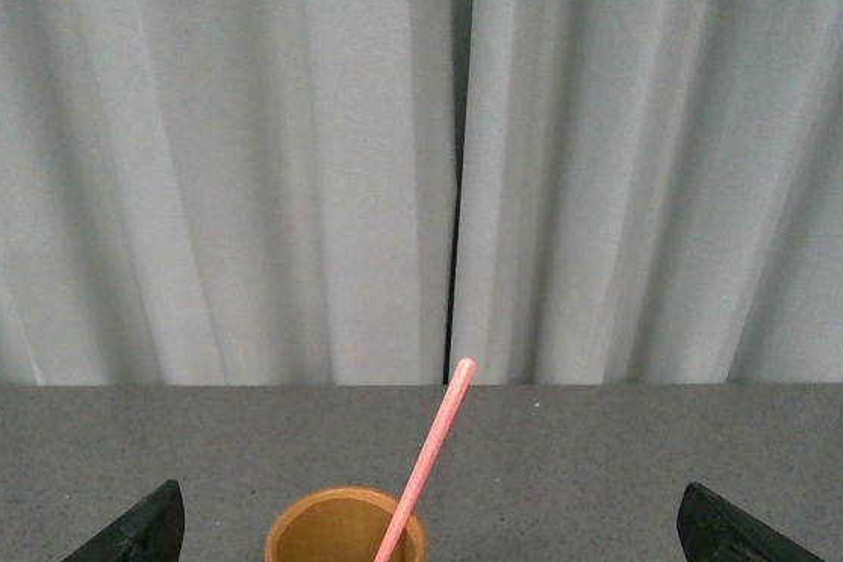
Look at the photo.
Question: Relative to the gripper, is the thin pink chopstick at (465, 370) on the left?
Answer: No.

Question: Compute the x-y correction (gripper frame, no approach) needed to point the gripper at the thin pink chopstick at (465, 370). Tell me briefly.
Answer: The gripper should go 3.7 cm right and 7.8 cm down.

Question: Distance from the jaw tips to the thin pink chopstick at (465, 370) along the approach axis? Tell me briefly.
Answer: 17.3 cm.

